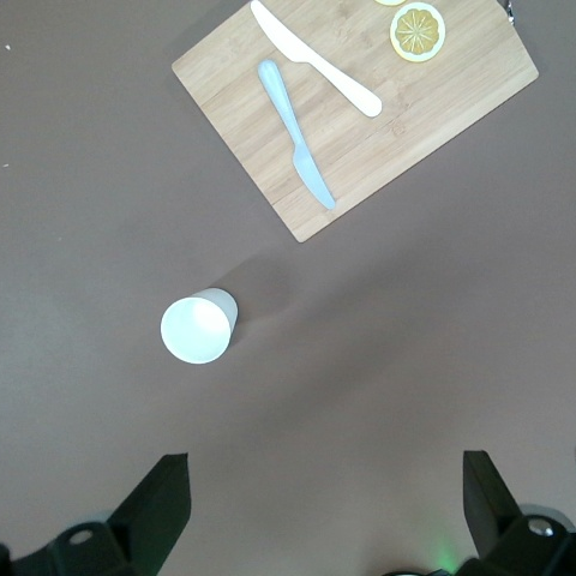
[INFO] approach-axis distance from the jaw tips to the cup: 35.0 centimeters
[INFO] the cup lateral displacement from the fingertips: 16.0 centimeters to the left
